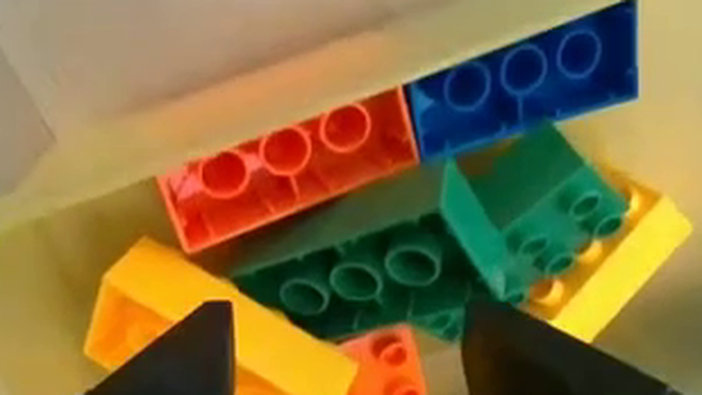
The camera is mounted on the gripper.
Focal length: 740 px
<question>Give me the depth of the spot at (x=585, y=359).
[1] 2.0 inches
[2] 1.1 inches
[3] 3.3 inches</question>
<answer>[3]</answer>
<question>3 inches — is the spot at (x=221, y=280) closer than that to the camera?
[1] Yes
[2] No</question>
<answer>[2]</answer>
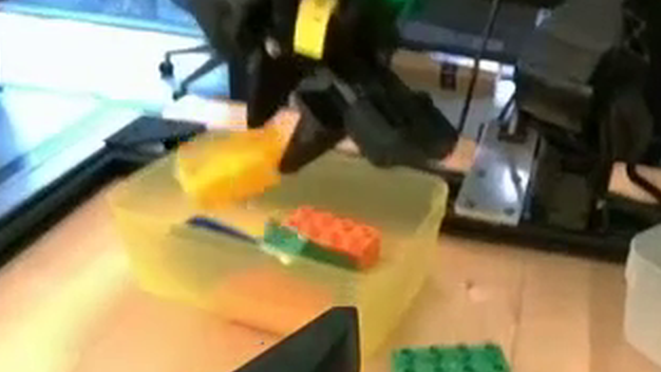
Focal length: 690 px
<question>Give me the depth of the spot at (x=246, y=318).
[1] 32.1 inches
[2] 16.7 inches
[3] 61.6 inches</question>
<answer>[2]</answer>
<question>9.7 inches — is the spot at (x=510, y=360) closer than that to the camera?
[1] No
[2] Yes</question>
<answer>[1]</answer>
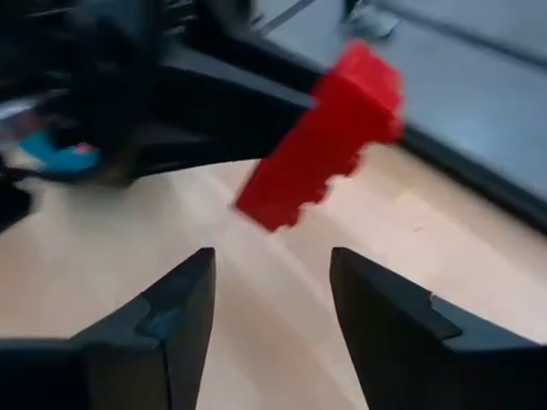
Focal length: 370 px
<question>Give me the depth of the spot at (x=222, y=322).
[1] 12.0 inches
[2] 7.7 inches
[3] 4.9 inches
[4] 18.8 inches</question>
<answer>[1]</answer>
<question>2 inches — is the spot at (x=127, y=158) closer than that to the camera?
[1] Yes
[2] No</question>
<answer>[2]</answer>
